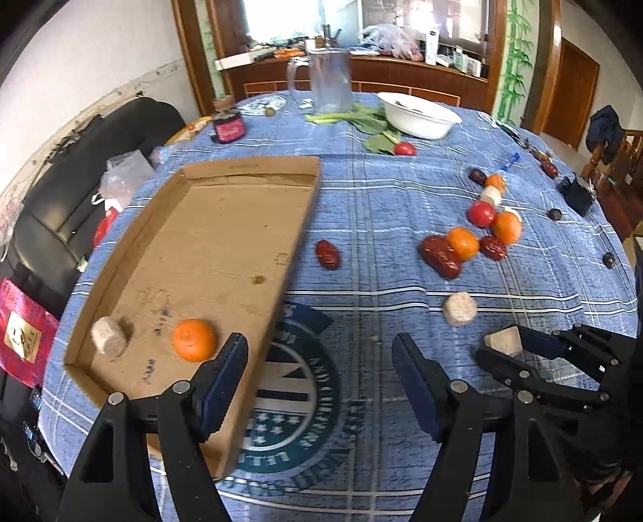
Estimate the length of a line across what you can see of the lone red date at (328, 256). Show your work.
Real size ≈ 3.0 cm
Opposite edges: (321, 239), (334, 270)
Apparent size = √((334 - 321)² + (270 - 239)²) = 34 px
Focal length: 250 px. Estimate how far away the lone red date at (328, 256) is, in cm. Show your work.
Distance = focal length × real size / apparent size = 250 × 3.0 / 34 = 22.1 cm
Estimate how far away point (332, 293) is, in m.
0.20
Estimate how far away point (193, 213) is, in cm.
27.7
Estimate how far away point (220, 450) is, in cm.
13.0
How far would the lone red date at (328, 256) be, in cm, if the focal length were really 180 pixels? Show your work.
Distance = focal length × real size / apparent size = 180 × 3.0 / 34 = 15.9 cm
